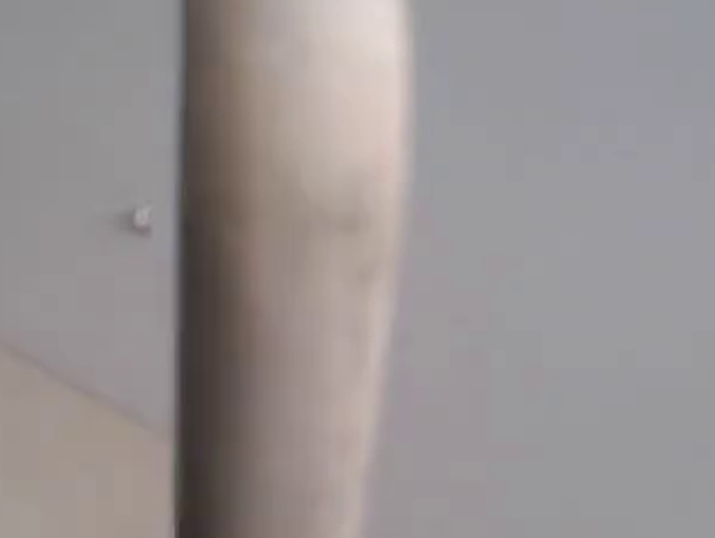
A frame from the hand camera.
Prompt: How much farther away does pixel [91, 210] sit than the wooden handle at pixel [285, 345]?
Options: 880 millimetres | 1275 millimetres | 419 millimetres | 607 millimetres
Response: 607 millimetres

